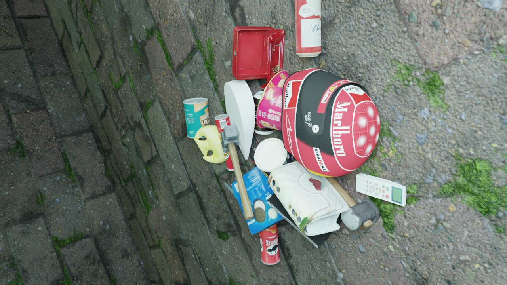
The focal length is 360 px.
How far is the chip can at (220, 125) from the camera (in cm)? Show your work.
Opposite edges: (220, 114), (233, 170)
True size across the view ≈ 21.8 cm
Size in pixels = √((233 - 220)² + (170 - 114)²) = 57 px
Depth = focal length × true size / size in pixels = 360 × 21.8 / 57 = 137.7 cm
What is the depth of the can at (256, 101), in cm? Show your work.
Opposite edges: (255, 93), (267, 134)
True size across the view ≈ 14.0 cm
Size in pixels = √((267 - 255)² + (134 - 93)²) = 43 px
Depth = focal length × true size / size in pixels = 360 × 14.0 / 43 = 117.2 cm
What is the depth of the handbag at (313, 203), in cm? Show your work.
Opposite edges: (285, 164), (333, 231)
True size across the view ≈ 21.8 cm
Size in pixels = √((333 - 285)² + (231 - 164)²) = 82 px
Depth = focal length × true size / size in pixels = 360 × 21.8 / 82 = 95.7 cm
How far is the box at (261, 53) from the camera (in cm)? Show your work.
Opposite edges: (261, 26), (261, 88)
True size across the view ≈ 18.4 cm
Size in pixels = 88 - 26 = 62 px
Depth = focal length × true size / size in pixels = 360 × 18.4 / 62 = 106.8 cm
